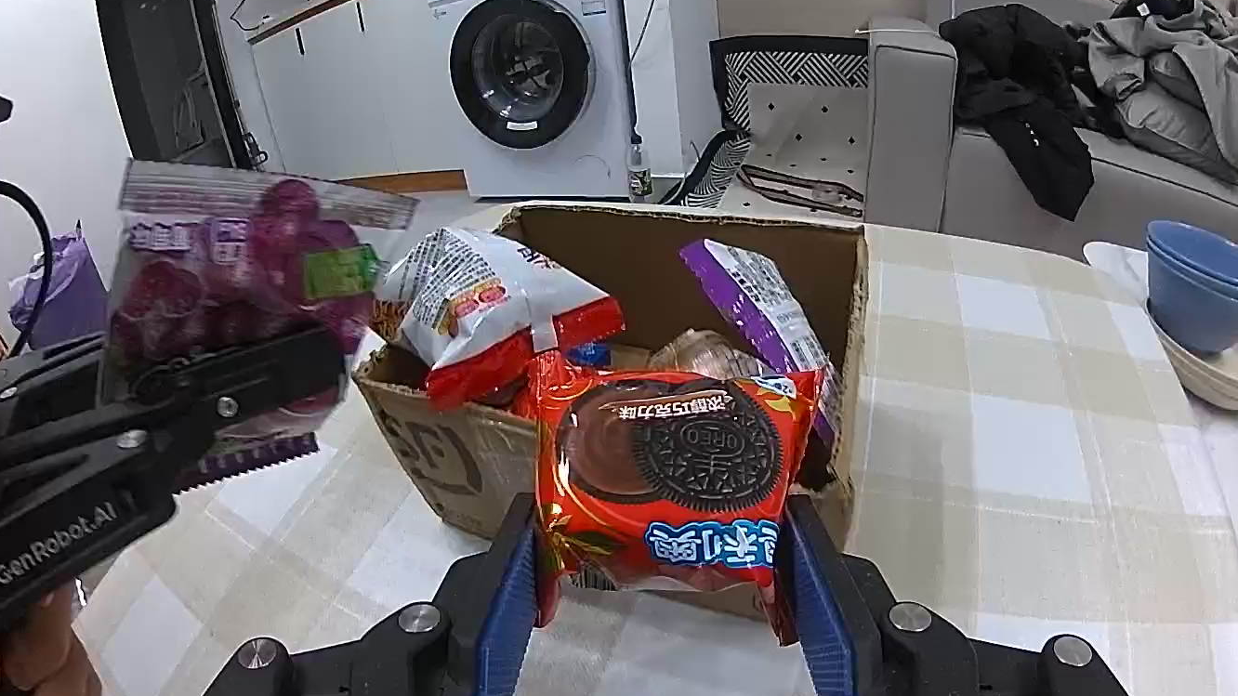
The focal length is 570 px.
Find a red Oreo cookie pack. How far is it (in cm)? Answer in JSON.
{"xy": [664, 474], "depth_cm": 10.8}
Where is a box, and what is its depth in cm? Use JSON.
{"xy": [467, 457], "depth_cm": 24.0}
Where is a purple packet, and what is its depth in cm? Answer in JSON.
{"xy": [746, 290], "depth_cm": 22.6}
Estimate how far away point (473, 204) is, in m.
2.131
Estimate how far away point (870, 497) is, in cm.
30.2
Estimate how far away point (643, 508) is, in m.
0.103
